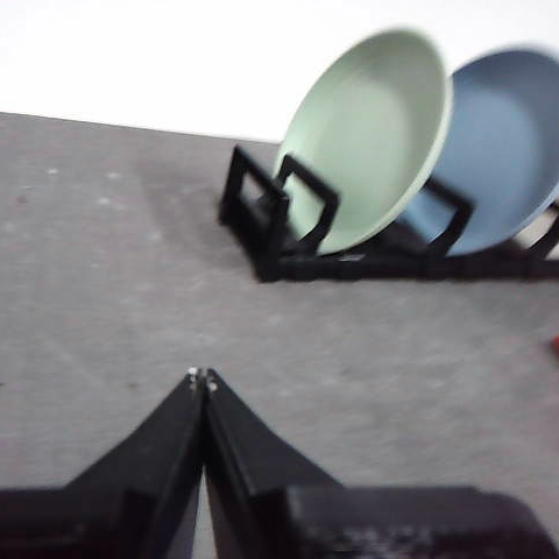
1. If a hook dragged the green plate at (368, 140) horizontally until it reached the nearer side edge of the picture, would it move left or right?
[1] left
[2] right
2
2. Drag the green plate at (368, 140) horizontally toward the nearest side edge of the frame. Which of its sides is at the back, left or right?
[1] right
[2] left
2
